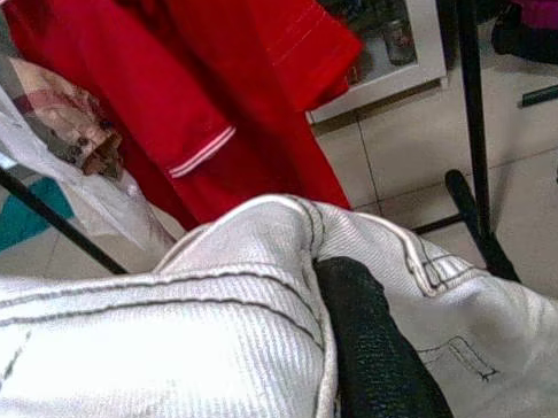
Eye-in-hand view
Is the spot at [179, 297] more in the foreground than the spot at [212, 38]?
a. Yes
b. No
a.
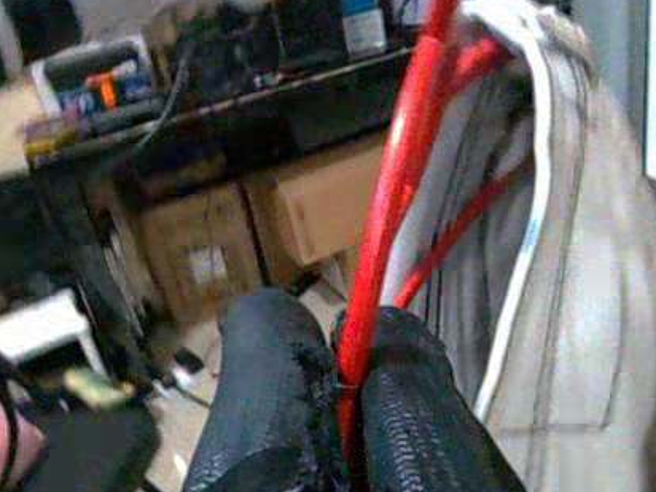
Is the spot at [64, 430] more in the foreground than the spot at [347, 370]?
a. Yes
b. No
b.
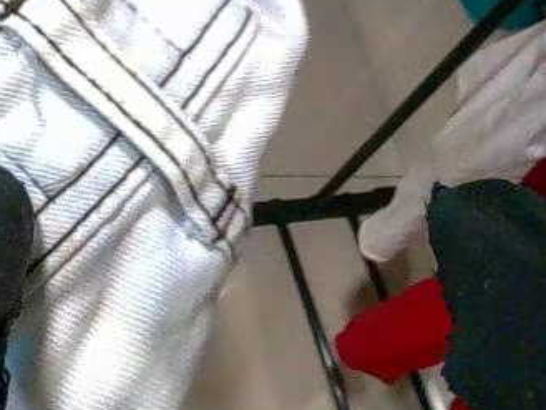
Is the spot at [380, 236] more in the foreground than the spot at [538, 113]?
a. No
b. Yes
a.
